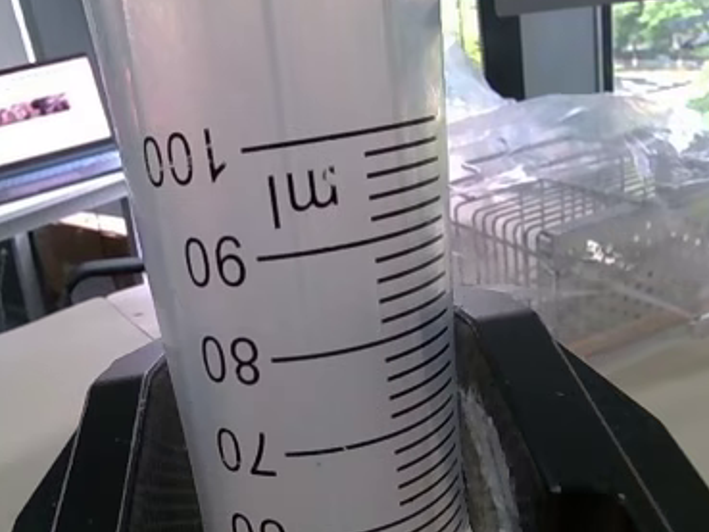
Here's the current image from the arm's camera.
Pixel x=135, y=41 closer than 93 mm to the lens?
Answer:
Yes
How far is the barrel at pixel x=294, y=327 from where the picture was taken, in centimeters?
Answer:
7.0 cm
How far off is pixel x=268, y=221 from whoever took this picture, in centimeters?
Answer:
6.8 cm
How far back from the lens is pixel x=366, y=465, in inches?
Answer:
3.0 in
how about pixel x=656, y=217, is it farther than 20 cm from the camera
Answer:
Yes
